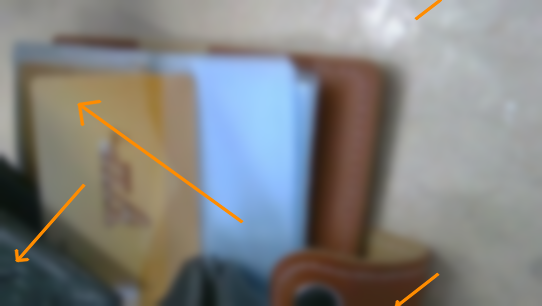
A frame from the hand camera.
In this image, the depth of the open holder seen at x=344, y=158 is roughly 117 mm.
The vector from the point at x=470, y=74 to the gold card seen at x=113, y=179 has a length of 92 mm.
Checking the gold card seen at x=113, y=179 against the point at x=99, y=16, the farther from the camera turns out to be the point at x=99, y=16.
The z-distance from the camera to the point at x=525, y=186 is 99 mm.
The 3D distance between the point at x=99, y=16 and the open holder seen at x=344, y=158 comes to 131 mm.
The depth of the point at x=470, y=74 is 103 mm.
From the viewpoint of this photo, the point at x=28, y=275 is 123 mm away.
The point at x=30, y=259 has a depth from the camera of 123 mm.
